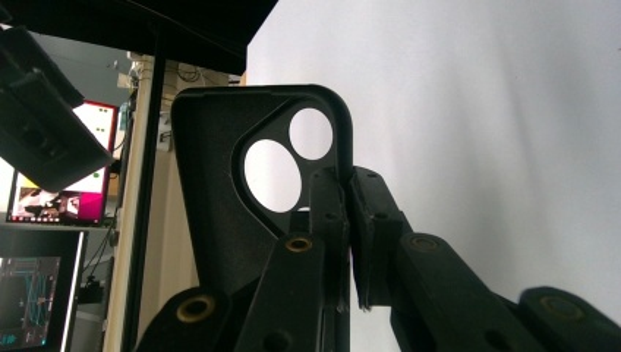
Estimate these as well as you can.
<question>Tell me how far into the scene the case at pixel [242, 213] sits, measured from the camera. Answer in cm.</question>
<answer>15.5</answer>
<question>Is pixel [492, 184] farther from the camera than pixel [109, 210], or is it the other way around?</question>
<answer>pixel [109, 210]</answer>
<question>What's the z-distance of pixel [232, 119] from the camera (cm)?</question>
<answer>13.9</answer>
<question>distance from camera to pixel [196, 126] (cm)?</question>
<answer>14.6</answer>
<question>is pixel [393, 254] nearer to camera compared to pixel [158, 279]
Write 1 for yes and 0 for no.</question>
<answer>1</answer>
